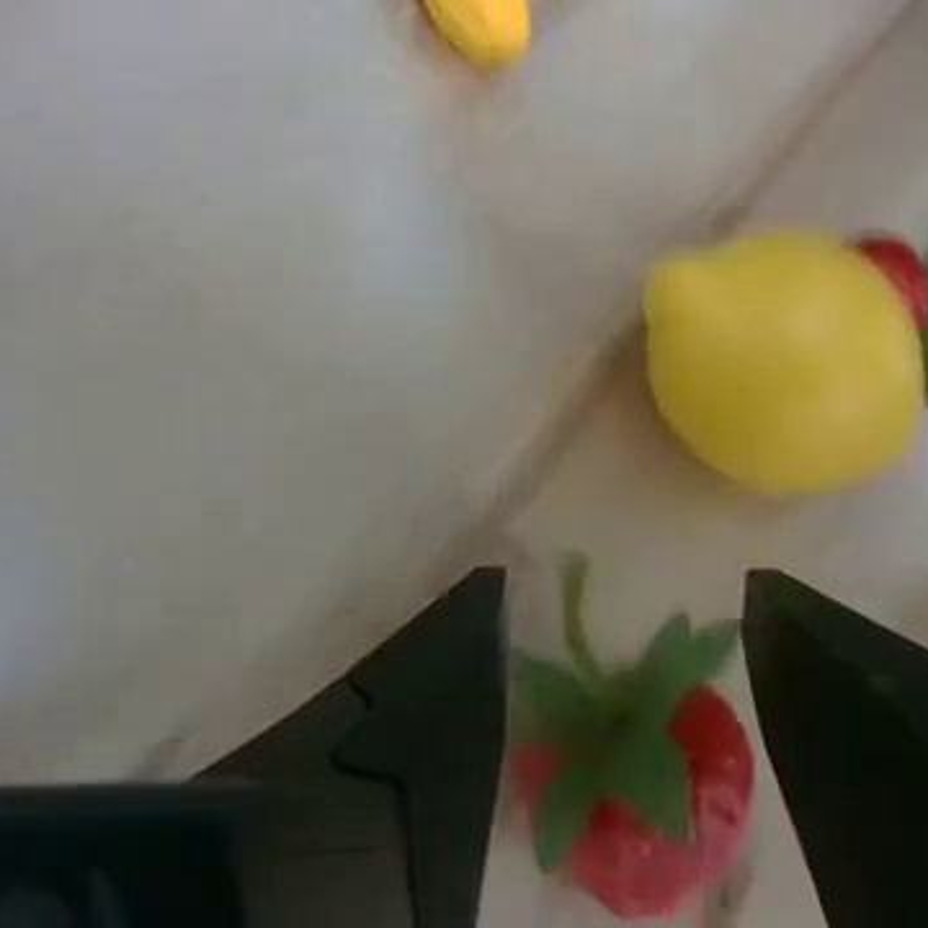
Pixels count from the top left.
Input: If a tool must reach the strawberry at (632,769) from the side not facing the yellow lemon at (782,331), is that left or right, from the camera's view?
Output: Left
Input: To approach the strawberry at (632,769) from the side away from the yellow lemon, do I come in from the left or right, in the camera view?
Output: Left
